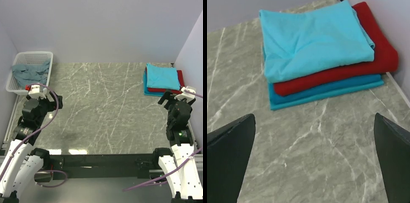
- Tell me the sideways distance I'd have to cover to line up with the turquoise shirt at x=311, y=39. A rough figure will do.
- left by 16 millimetres
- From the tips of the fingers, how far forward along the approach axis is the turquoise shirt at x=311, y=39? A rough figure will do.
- 286 millimetres
